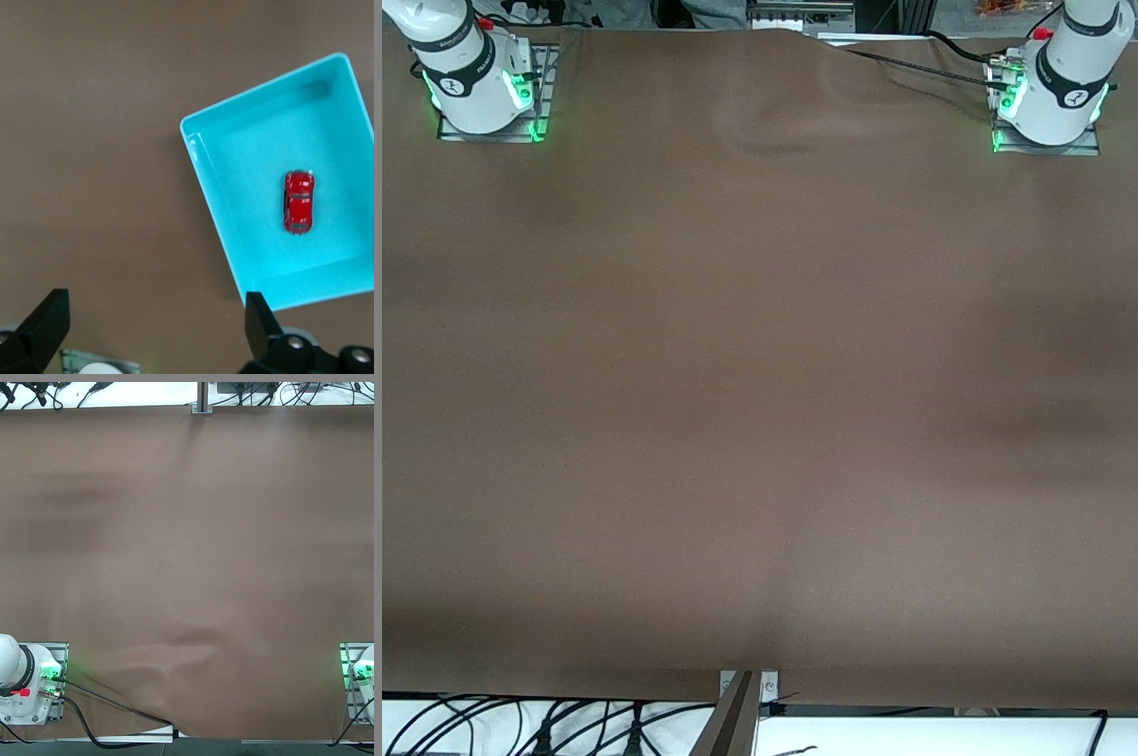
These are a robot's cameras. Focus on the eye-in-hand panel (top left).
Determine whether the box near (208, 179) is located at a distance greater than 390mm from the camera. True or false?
True.

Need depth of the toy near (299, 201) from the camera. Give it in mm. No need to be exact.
490mm, roughly.

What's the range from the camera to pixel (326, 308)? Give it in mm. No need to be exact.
I'd estimate 540mm.

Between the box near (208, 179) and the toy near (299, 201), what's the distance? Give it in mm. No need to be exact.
Around 150mm, point to point.

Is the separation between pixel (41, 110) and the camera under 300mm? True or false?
False.

